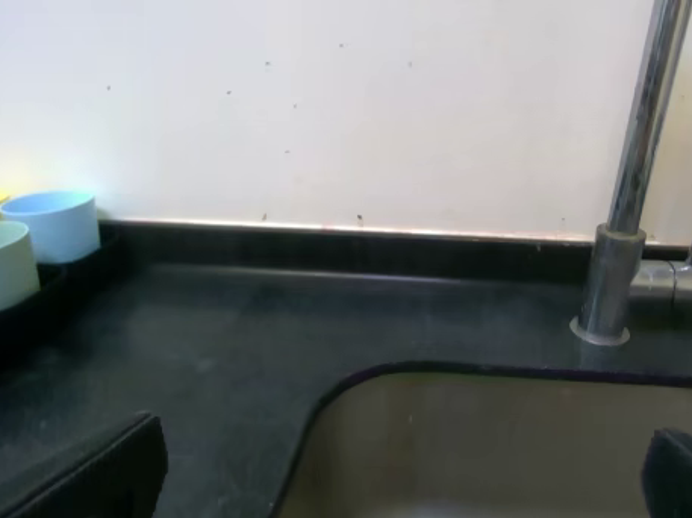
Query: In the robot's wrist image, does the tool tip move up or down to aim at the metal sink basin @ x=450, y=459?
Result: Down
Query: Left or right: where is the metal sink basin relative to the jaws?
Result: Right
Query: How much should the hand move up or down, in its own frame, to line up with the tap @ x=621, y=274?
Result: Down by 4.1in
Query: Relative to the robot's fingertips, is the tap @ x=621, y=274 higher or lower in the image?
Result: Higher
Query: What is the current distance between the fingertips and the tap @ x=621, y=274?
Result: 12.9in
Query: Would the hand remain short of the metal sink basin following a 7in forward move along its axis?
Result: No
